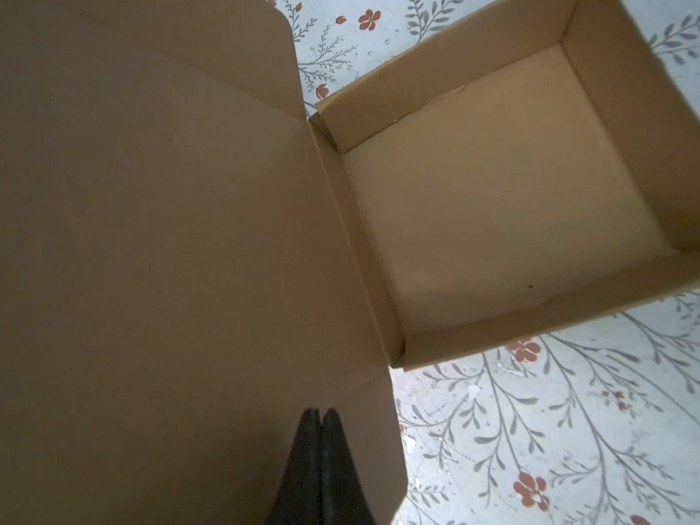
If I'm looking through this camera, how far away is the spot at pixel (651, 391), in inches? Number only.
7
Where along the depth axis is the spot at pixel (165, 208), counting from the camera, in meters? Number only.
0.08
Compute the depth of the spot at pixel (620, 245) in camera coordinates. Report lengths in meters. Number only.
0.19
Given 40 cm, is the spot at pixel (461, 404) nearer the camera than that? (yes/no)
yes
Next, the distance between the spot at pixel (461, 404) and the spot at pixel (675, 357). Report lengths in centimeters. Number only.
11
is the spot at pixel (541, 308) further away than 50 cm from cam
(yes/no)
no
